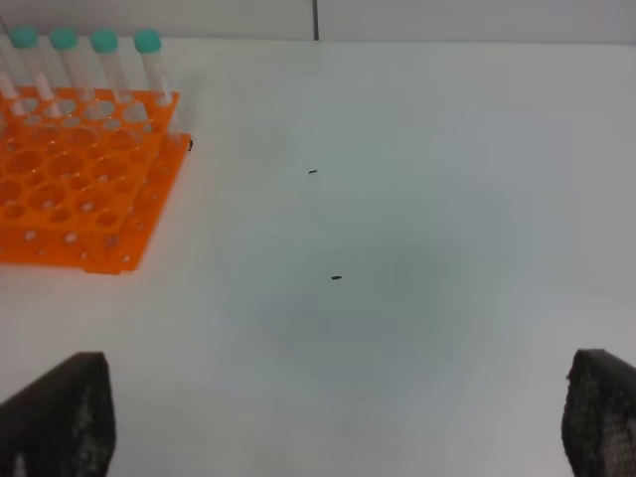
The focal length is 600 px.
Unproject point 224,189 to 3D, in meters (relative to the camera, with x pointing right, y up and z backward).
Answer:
(-0.087, 0.045, -0.545)

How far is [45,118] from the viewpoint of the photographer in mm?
532

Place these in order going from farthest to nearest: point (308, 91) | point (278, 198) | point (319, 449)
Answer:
point (308, 91) → point (278, 198) → point (319, 449)

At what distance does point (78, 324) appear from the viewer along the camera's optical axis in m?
0.456

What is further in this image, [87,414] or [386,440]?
[386,440]

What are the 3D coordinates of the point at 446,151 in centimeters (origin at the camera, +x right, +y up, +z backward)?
(11.7, 8.2, -56.4)

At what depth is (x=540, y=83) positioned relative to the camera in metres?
0.626

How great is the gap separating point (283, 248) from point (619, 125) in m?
0.344

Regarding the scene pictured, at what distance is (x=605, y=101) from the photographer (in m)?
0.602

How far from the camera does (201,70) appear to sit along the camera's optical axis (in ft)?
2.205

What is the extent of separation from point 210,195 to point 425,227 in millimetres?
192

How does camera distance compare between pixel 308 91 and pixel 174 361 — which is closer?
pixel 174 361

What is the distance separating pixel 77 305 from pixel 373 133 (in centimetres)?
30.6

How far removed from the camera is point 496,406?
39.7 centimetres

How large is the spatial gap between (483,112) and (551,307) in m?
0.232

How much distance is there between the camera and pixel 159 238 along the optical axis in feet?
1.668

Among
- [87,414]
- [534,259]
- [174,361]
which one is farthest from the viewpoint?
[534,259]

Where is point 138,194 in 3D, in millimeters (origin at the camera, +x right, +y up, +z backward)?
(-143, 36, -480)

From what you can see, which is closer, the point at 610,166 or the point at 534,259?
the point at 534,259

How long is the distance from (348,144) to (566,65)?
0.261m

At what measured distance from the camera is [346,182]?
543 mm

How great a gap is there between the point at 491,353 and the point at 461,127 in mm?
248

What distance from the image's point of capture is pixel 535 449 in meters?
0.378
